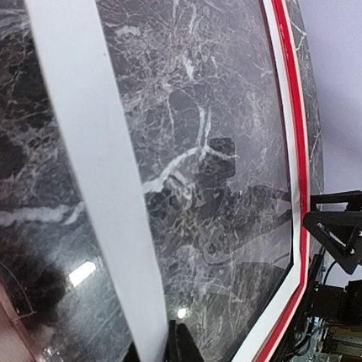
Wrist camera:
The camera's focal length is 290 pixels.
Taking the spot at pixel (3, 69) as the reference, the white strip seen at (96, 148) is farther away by 3.2 centimetres.
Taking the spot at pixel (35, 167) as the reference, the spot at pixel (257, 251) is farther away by 15.8 centimetres.
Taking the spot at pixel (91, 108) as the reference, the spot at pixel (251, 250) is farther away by 13.1 centimetres.
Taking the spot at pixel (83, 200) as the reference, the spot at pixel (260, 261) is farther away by 15.2 centimetres.
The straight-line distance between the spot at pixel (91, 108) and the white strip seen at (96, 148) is 1.6 centimetres.
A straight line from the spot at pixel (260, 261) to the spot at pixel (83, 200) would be 20.0 centimetres long.
